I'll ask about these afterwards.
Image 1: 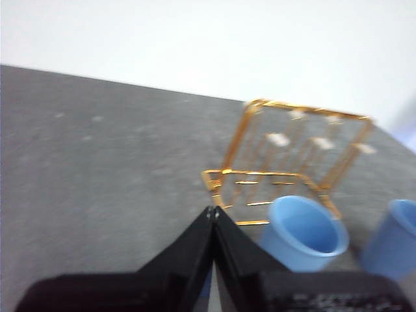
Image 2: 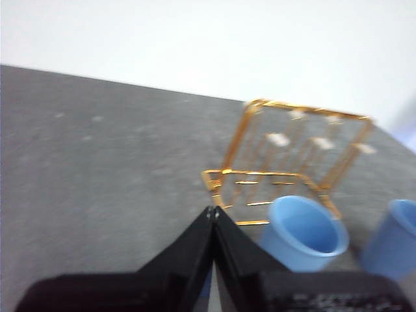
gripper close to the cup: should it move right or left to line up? right
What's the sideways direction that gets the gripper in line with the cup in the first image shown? right
